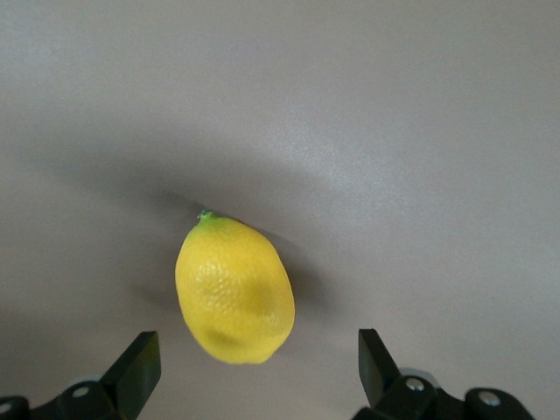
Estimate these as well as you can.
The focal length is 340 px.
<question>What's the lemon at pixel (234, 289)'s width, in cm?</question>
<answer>Something like 7.4 cm.</answer>
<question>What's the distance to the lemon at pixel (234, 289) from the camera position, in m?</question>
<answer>About 0.177 m.</answer>
